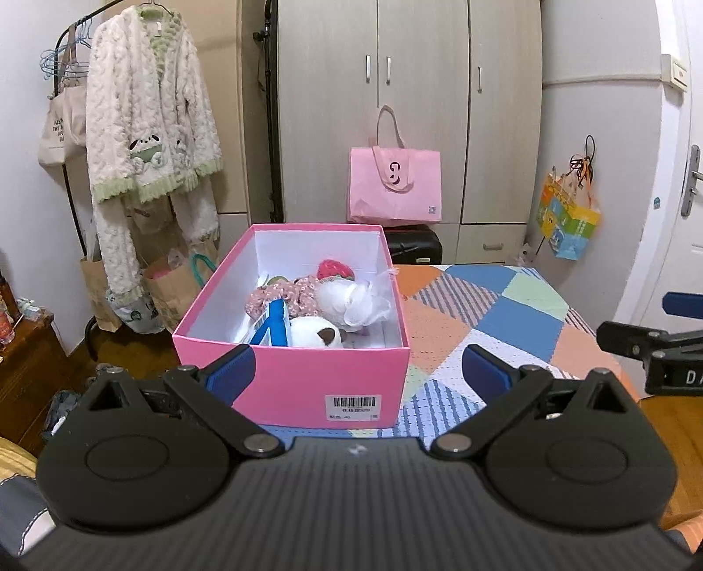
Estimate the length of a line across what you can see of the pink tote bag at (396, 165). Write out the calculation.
Physical size ~ 31.4 cm
Opposite edges: (349, 165), (440, 165)
Size in the image = 440 - 349 = 91 px
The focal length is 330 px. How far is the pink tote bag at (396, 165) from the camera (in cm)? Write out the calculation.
Distance from the camera = focal length * physical size / size in the image = 330 * 31.4 / 91 = 113.9 cm
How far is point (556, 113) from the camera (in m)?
1.031
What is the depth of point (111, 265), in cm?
78.1
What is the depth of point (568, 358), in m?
0.373
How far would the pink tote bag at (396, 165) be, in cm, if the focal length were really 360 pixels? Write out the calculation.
Distance from the camera = focal length * physical size / size in the image = 360 * 31.4 / 91 = 124.2 cm
